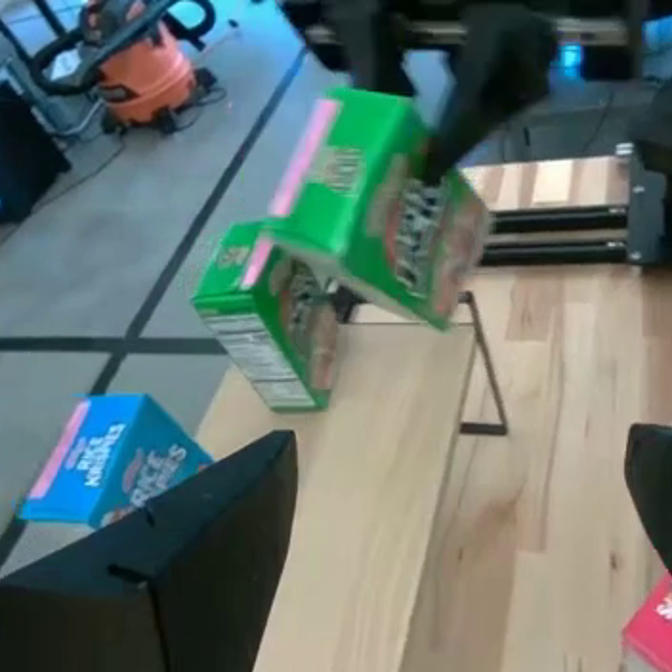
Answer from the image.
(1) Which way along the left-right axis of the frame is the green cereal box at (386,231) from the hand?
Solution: left
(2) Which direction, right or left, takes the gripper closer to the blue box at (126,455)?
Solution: left
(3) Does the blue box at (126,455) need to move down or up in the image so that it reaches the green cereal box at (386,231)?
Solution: up
